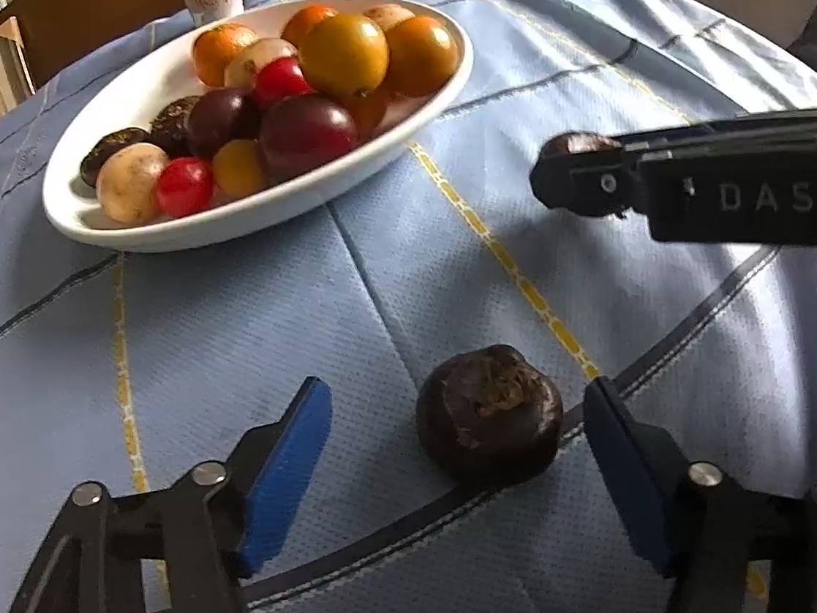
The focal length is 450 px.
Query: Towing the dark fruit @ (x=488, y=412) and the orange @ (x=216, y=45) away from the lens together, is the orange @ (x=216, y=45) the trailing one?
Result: no
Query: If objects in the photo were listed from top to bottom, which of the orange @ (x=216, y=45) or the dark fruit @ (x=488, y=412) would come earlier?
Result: the orange
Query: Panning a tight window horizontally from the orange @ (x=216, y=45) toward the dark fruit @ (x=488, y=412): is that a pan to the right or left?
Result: right
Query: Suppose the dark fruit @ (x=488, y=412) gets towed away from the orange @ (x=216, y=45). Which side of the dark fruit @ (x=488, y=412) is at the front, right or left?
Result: right
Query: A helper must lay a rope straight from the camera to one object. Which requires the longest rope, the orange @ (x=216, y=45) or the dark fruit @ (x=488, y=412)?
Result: the orange
